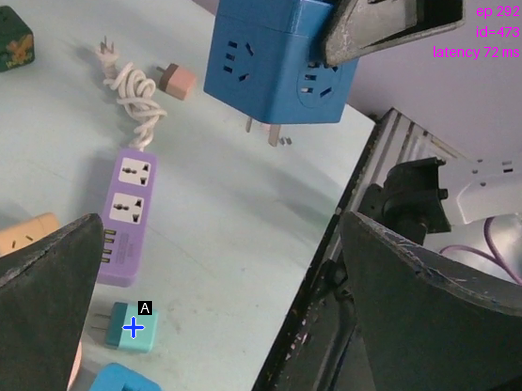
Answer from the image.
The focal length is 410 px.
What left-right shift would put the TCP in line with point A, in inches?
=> The left-right offset of point A with respect to the end effector is 3.5 inches left.
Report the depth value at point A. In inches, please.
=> The camera depth at point A is 15.3 inches.
